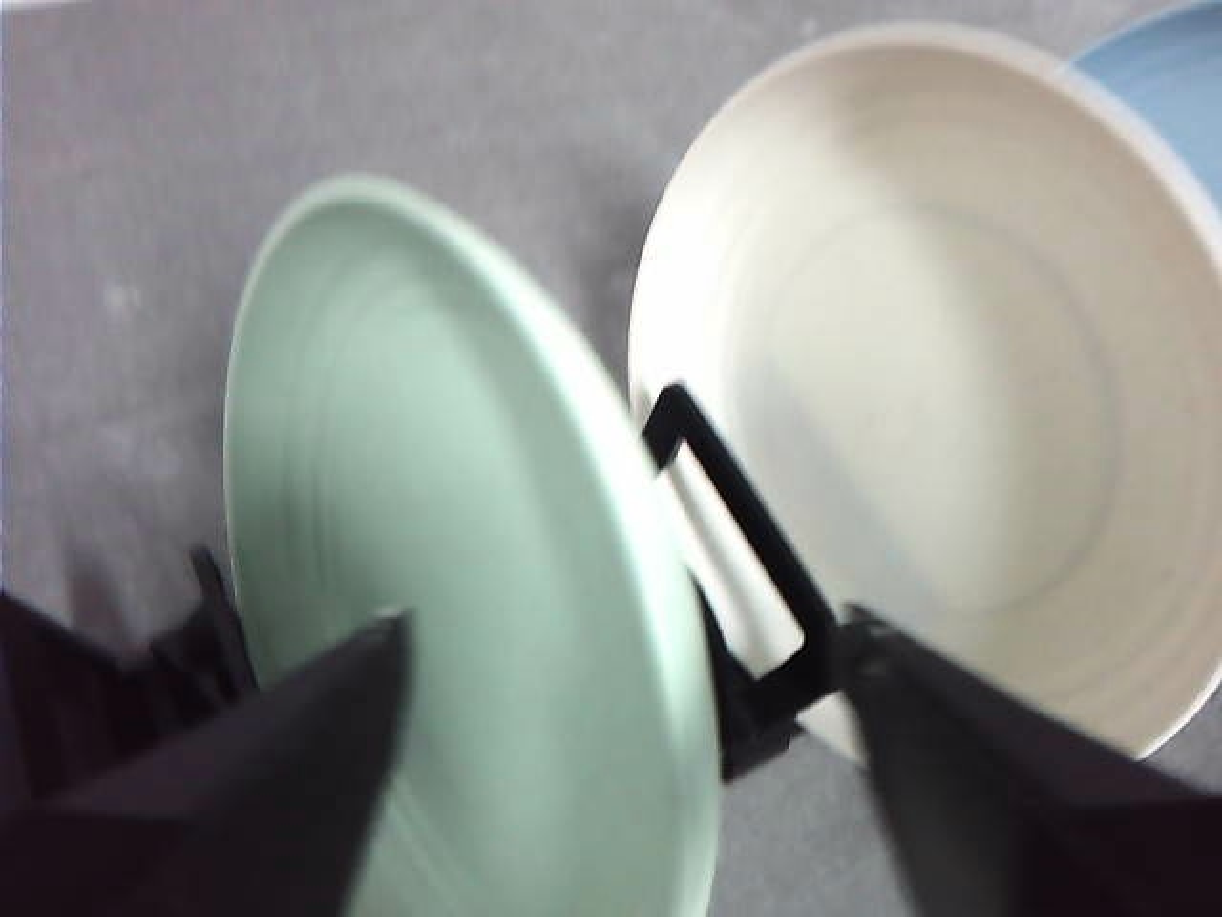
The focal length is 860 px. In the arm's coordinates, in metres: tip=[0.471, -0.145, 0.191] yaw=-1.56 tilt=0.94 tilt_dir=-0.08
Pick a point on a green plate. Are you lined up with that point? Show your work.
Green plate: at (434, 457)
Spot straight below the gripper: (611, 678)
Offset right in the picture ≈ -0.040 m
Offset up in the picture ≈ 0.064 m
Picture right, in the arm's axes = (cos(yaw), sin(yaw)) = (cos(-1.56), sin(-1.56)) = (0.011, -1.000)
Picture up, in the arm's axes = (-sin(yaw), cos(yaw)) = (1.000, 0.011)
Move = offset right * picture right + offset up * picture up = -0.040 * (0.011, -1.000) + 0.064 * (1.000, 0.011) = (0.064, 0.041) m
Goal = tip + move = (0.471, -0.145) + (0.064, 0.041) = (0.535, -0.104) m
Distance to move = sqrt(0.064^2 + 0.041^2) = 0.076 m
Lined up (within 0.02 m)? 0.076 >= 0.02, so no
